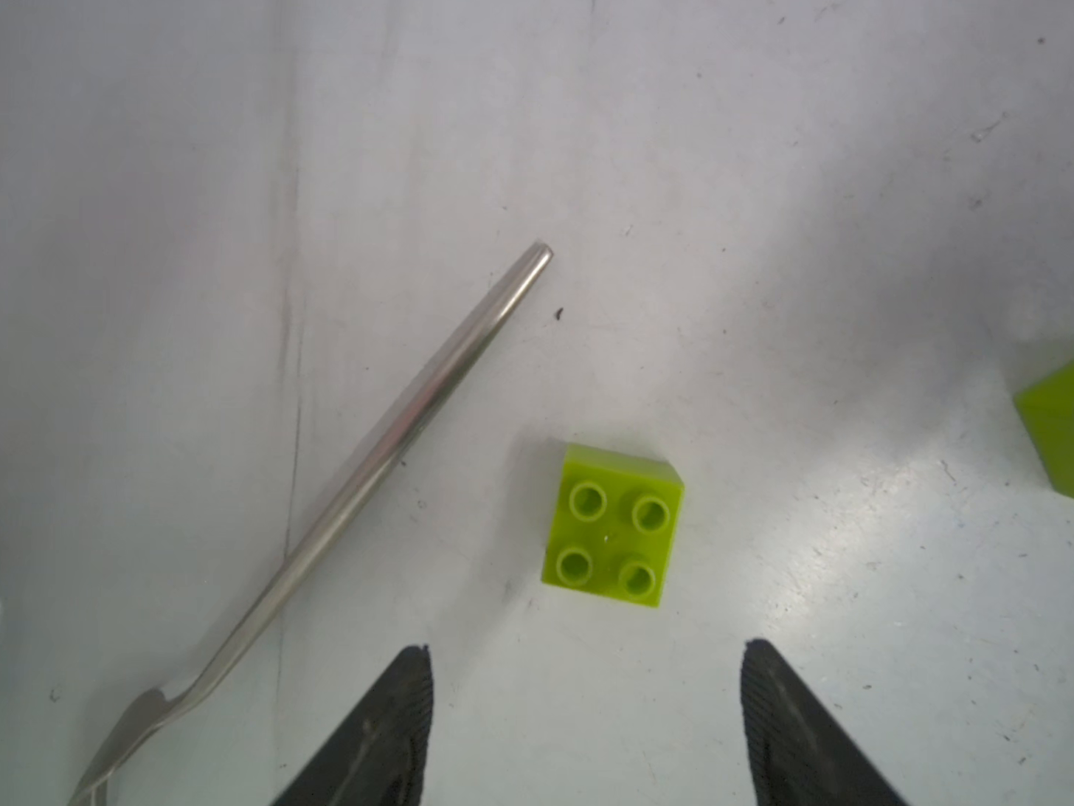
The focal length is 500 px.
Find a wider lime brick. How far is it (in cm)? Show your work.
Pixel: (622, 494)
Edge pixels: (554, 513), (673, 537)
Size in the image = √((673 - 554)² + (537 - 513)²) = 121 px
True size ≈ 3.0 cm
Distance from the camera = focal length × true size / size in the image = 500 × 3.0 / 121 = 12.4 cm
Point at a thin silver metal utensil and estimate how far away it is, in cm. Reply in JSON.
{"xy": [411, 413], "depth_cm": 13.8}
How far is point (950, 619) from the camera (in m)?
0.145
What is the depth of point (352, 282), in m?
0.135
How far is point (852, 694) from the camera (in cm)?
14.8
